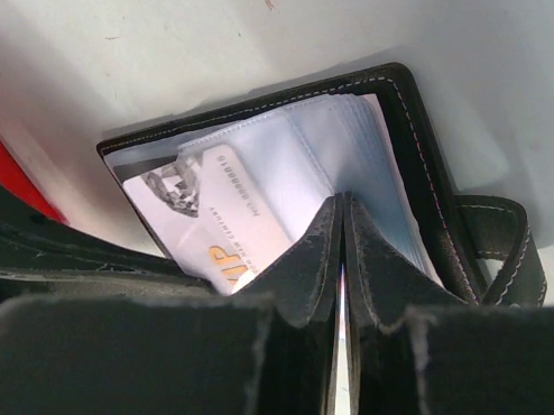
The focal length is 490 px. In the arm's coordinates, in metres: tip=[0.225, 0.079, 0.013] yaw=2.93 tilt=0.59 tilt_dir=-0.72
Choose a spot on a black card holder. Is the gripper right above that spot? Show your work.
Black card holder: pixel (474, 226)
Spot straight below the gripper: (354, 194)
Offset right in the picture ≈ 0.039 m
Offset up in the picture ≈ 0.005 m (measured in the arm's xy plane; from this camera angle, the point appears below the landing spot)
Picture right, in the arm's axes = (cos(yaw), sin(yaw)) = (cos(2.93), sin(2.93)) = (-0.978, 0.210)
Picture up, in the arm's axes = (-sin(yaw), cos(yaw)) = (-0.210, -0.978)
Move = offset right × picture right + offset up × picture up = 0.039 × (-0.978, 0.210) + 0.005 × (-0.210, -0.978) = (-0.039, 0.003) m
Goal = tip + move = (0.225, 0.079) + (-0.039, 0.003) = (0.186, 0.082) m
Distance to move = √((-0.039)² + 0.003²) = 0.039 m
Lined up (within 0.02 m)? 0.039 ≥ 0.02, so no
